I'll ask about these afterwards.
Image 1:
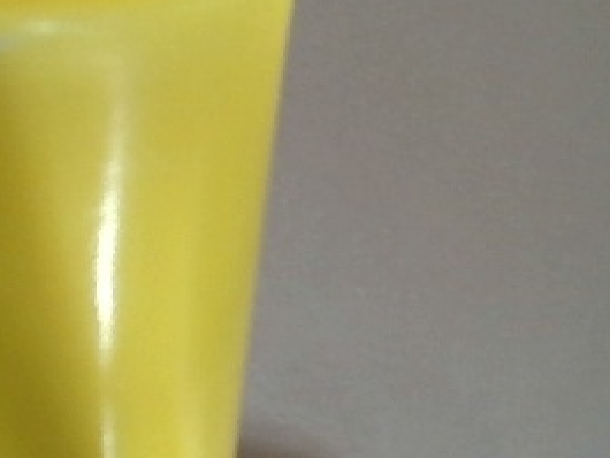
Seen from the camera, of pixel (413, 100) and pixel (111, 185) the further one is pixel (413, 100).
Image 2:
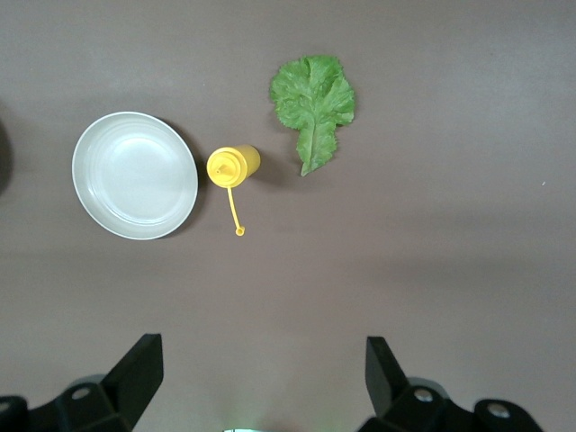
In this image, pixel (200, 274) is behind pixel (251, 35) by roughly 94 millimetres.
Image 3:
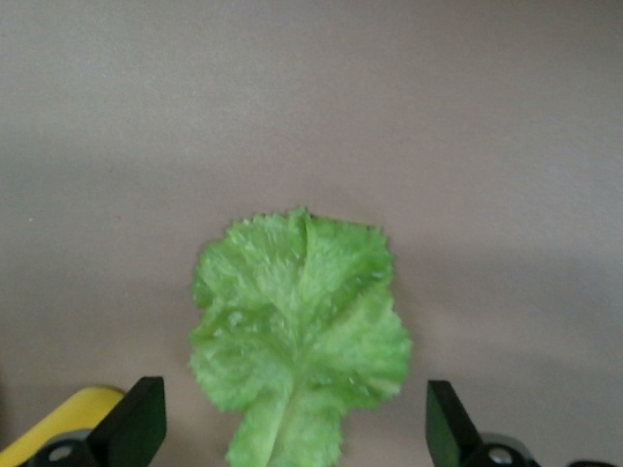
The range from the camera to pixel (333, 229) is 232 millimetres.
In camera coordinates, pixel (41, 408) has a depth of 271 millimetres.
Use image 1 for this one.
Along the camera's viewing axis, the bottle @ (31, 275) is 82 millimetres out.
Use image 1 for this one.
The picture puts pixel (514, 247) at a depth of 217 millimetres.
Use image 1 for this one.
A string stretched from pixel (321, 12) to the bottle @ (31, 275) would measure 93 millimetres.
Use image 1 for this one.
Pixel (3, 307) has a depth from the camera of 82 millimetres.
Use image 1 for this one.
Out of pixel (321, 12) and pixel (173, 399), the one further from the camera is pixel (321, 12).
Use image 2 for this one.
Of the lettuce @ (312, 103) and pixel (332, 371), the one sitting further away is pixel (332, 371).
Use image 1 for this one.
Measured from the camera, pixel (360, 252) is 192 millimetres away.
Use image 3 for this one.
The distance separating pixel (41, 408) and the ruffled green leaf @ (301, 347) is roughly 165 millimetres.
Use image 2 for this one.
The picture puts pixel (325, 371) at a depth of 619 millimetres.
